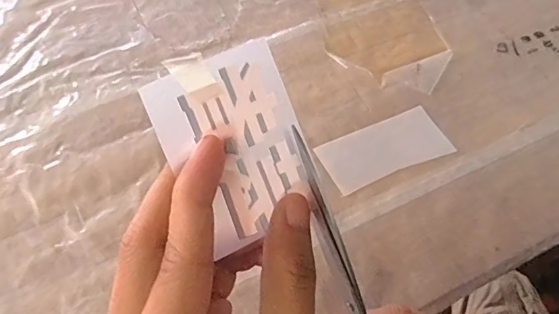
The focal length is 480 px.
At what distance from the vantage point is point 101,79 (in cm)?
44.2

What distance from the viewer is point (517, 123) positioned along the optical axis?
16.04 inches

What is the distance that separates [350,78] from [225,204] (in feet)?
0.94

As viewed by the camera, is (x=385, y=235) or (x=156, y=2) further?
(x=156, y=2)

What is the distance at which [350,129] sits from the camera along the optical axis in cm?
40.8

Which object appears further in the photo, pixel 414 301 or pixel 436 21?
pixel 436 21

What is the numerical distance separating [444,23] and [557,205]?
21.2cm

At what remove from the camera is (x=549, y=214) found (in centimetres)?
35.8

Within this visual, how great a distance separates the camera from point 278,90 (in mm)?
181

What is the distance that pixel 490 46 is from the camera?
1.524ft

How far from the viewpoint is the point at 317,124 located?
1.357ft

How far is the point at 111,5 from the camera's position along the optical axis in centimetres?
49.5

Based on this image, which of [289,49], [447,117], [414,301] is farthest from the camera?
[289,49]

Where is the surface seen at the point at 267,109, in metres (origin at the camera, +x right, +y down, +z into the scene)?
(-0.004, -0.018, 0.180)

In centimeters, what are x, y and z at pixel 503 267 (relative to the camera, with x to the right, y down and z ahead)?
(16.1, 8.0, 33.4)

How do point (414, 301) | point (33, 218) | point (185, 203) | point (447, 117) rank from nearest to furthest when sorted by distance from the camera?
1. point (185, 203)
2. point (414, 301)
3. point (33, 218)
4. point (447, 117)

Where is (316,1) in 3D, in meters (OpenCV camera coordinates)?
(0.039, -0.163, 0.501)

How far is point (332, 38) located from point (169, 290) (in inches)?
14.40

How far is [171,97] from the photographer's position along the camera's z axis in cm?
16.7

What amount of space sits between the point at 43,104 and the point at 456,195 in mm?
358

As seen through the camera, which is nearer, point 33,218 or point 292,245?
point 292,245

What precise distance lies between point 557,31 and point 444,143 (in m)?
0.20

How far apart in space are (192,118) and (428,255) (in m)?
0.24
